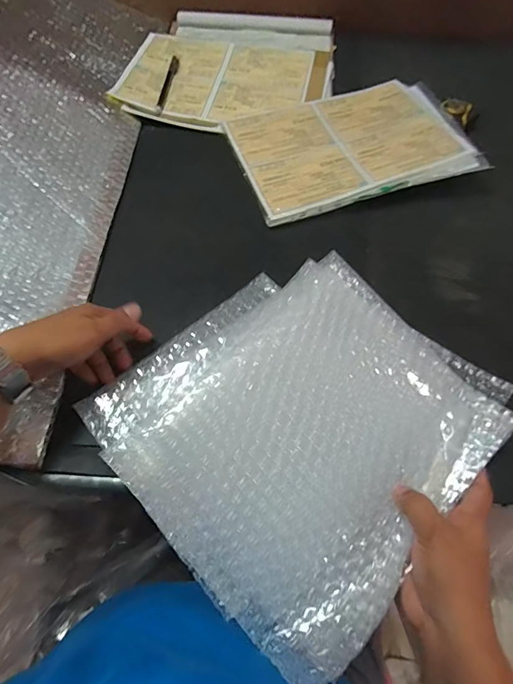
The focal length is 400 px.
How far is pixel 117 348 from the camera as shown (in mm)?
418

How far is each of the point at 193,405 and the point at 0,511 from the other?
0.839ft

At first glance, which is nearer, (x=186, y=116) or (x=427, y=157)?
(x=427, y=157)

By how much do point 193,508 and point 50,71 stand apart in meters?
0.648

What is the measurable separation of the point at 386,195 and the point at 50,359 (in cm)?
43.7

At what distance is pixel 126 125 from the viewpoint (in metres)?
0.602

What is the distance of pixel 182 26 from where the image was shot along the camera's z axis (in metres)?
0.730

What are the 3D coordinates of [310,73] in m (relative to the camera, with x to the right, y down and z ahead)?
(0.090, -0.442, 0.663)

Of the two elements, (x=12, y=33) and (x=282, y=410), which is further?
(x=12, y=33)

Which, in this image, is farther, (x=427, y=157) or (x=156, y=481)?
(x=427, y=157)

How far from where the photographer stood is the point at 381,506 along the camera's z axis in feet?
1.068

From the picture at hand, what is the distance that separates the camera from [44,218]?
49.1 centimetres

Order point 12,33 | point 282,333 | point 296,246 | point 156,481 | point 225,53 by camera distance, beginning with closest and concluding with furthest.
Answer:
point 156,481
point 282,333
point 296,246
point 12,33
point 225,53

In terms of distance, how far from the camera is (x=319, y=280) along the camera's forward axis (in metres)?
0.369

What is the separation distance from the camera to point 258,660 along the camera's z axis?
277 millimetres

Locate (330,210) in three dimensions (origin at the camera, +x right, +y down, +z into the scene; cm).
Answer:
(9.5, -17.0, 52.1)

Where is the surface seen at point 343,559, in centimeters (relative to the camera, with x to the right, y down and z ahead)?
(6.7, 16.9, 31.3)

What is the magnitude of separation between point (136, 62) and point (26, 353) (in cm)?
58.3

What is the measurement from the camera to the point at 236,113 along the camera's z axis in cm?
62.0

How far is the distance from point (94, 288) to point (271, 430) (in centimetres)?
28.7

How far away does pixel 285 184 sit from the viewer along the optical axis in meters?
0.551

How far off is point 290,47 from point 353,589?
794 mm

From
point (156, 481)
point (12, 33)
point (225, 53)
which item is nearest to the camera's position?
point (156, 481)
